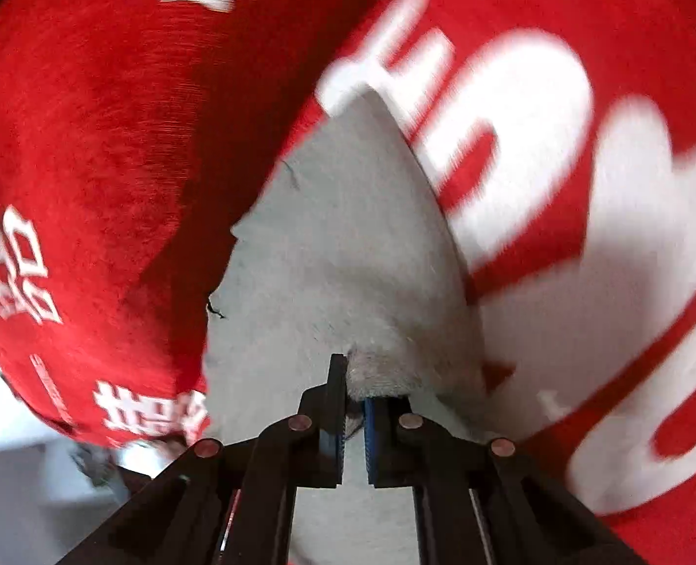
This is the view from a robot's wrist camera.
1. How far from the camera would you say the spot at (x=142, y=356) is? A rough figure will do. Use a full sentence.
The depth of the spot at (x=142, y=356) is 391 mm.
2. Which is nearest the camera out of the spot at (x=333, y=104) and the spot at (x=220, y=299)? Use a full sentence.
Between the spot at (x=333, y=104) and the spot at (x=220, y=299), the one closer to the camera is the spot at (x=333, y=104).
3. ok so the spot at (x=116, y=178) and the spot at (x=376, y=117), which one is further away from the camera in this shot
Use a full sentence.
Checking the spot at (x=116, y=178) against the spot at (x=376, y=117), the farther from the camera turns out to be the spot at (x=116, y=178).
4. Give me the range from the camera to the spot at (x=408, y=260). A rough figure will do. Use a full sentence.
The range from the camera to the spot at (x=408, y=260) is 144 mm.
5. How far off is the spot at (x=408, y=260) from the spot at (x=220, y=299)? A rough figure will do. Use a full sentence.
The distance from the spot at (x=220, y=299) to the spot at (x=408, y=260) is 277 mm.
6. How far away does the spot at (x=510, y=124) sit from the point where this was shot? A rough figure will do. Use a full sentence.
The estimated depth of the spot at (x=510, y=124) from the camera is 96 mm.
